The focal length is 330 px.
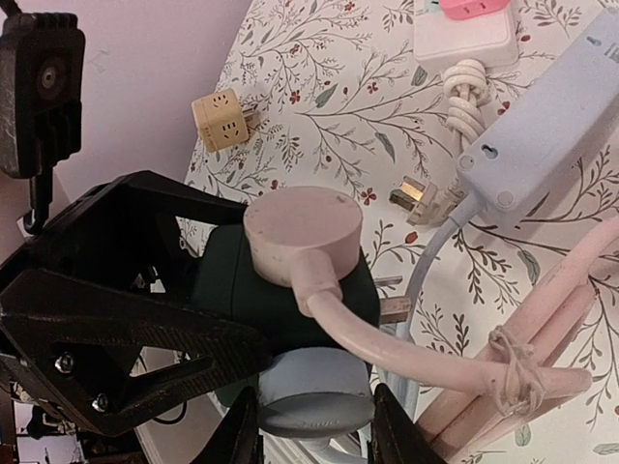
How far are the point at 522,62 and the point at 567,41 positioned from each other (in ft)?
0.13

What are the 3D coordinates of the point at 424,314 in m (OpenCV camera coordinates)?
(0.082, 0.061, 0.226)

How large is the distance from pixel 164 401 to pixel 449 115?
222 mm

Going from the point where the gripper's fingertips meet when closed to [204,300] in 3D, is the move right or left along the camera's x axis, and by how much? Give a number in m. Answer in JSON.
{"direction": "left", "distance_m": 0.033}

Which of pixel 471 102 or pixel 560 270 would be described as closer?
pixel 560 270

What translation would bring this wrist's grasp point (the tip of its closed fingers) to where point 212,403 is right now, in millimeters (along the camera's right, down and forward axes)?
(-141, 192, 316)

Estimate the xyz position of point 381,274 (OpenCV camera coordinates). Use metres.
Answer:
(0.056, 0.034, 0.256)

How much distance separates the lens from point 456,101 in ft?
0.64

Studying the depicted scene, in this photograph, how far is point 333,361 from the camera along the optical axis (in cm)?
8.4

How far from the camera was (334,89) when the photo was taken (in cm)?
31.7

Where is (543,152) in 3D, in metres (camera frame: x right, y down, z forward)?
(0.118, -0.040, 0.137)

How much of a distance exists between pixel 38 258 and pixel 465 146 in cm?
23.0

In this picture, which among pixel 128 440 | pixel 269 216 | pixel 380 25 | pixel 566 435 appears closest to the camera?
pixel 269 216

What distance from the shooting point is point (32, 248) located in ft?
0.30

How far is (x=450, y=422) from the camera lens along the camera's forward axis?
61 mm

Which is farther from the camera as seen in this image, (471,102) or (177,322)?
(471,102)

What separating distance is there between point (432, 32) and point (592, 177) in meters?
0.15

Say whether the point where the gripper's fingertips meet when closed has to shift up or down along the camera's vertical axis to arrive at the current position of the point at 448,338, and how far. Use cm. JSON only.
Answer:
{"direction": "down", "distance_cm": 2.3}

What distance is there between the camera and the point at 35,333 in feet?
0.21

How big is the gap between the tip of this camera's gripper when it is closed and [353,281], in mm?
39

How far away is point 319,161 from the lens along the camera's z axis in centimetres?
31.9

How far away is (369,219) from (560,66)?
186 mm

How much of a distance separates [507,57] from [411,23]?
0.11 meters

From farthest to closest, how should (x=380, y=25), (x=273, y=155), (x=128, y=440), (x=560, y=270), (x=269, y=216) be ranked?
(x=128, y=440) → (x=273, y=155) → (x=380, y=25) → (x=269, y=216) → (x=560, y=270)

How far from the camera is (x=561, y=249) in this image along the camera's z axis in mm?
163

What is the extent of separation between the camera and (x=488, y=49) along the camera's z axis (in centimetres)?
17.9

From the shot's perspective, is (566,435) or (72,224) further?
(566,435)
